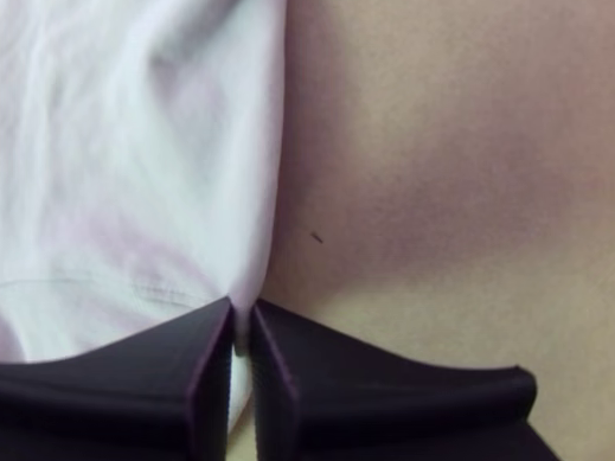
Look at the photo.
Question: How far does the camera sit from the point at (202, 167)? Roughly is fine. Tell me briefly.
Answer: Relative to the camera, the point at (202, 167) sits at a depth of 107 mm.

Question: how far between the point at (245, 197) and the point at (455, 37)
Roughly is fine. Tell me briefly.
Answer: Straight-line distance, the point at (245, 197) to the point at (455, 37): 72 mm.

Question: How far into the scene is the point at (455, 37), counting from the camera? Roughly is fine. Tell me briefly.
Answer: Along the camera's viewing axis, the point at (455, 37) is 96 mm out.

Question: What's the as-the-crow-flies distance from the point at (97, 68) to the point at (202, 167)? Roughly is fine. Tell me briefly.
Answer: Going straight from the point at (97, 68) to the point at (202, 167) covers 51 mm.

